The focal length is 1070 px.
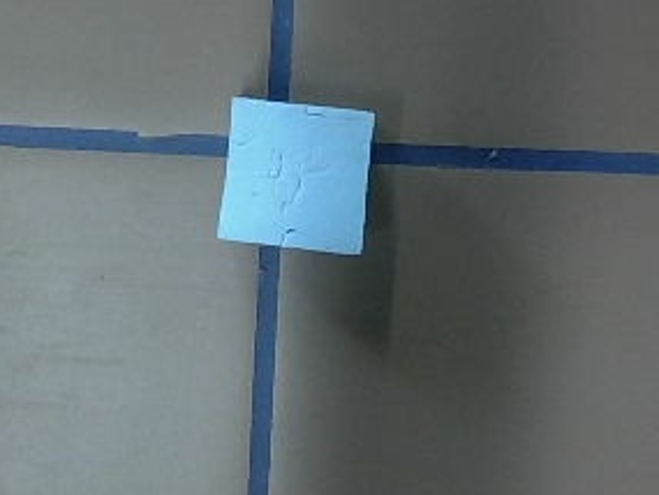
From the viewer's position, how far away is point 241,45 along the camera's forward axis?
1.577 feet

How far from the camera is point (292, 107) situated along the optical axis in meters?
0.44

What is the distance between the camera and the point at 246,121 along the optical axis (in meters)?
0.44

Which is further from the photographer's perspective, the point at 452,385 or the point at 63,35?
the point at 452,385

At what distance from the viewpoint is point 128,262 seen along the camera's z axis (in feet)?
1.62

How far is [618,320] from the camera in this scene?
1.669 feet

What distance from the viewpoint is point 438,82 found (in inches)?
19.19

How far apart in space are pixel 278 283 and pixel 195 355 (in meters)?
0.05

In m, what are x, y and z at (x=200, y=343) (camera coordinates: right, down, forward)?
(-0.061, 0.045, 0.501)

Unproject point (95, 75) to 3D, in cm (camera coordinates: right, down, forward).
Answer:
(-10.6, -7.8, 47.9)

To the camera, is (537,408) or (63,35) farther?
(537,408)

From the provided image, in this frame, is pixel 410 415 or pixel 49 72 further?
pixel 410 415

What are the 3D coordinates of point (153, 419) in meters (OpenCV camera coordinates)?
(-0.084, 0.082, 0.505)

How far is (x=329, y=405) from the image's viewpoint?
50.8 centimetres

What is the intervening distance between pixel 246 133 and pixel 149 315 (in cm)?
11.0

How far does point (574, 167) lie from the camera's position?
19.55 inches

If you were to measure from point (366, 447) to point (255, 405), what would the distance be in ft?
0.19

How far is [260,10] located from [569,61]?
14.2 cm

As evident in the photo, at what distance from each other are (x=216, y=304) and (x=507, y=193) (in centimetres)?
14.4

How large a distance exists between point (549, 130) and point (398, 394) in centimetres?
14.1

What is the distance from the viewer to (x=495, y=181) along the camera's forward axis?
0.50m
